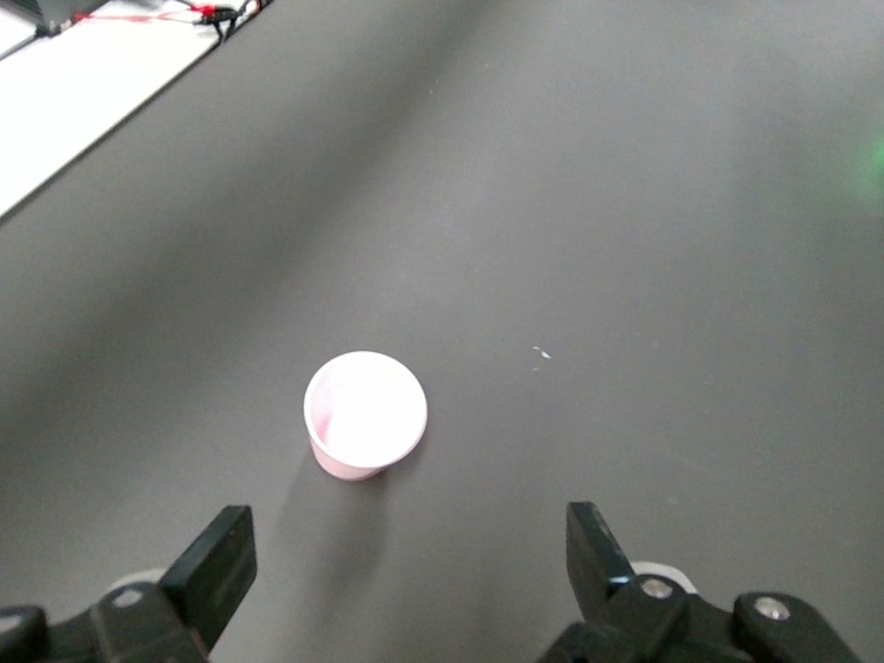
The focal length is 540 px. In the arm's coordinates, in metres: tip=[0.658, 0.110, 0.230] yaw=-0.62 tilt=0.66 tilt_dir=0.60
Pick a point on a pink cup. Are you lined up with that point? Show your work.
Pink cup: at (357, 434)
Spot straight below the gripper: (345, 596)
Error right in the picture ≈ -0.002 m
Error up in the picture ≈ 0.108 m
Picture right, in the arm's axes = (cos(yaw), sin(yaw)) = (cos(-0.62), sin(-0.62)) = (0.814, -0.581)
Picture up, in the arm's axes = (-sin(yaw), cos(yaw)) = (0.581, 0.814)
Move = error right × picture right + error up × picture up = -0.002 × (0.814, -0.581) + 0.108 × (0.581, 0.814) = (0.061, 0.089) m
Goal = tip + move = (0.658, 0.110) + (0.061, 0.089) = (0.719, 0.199) m
Length of the move = √(0.061² + 0.089²) = 0.108 m
Lined up (within 0.02 m)? 0.108 ≥ 0.02, so no
